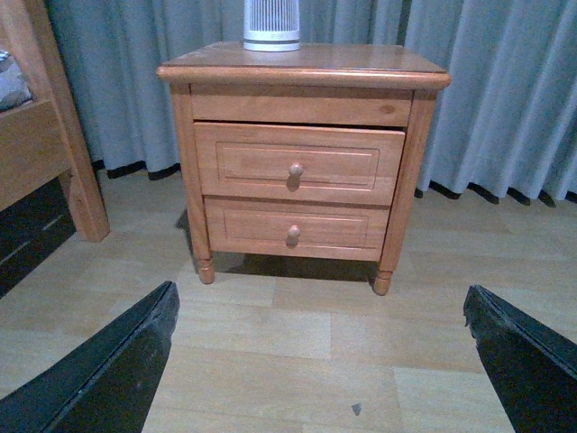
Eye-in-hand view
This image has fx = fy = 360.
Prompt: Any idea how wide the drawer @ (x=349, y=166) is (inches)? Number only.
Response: 5

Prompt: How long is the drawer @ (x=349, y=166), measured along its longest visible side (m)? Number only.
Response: 0.35

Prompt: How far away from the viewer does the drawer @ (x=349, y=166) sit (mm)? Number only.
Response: 630

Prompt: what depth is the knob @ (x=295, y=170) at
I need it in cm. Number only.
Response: 64

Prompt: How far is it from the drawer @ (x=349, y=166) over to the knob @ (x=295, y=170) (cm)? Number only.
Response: 9

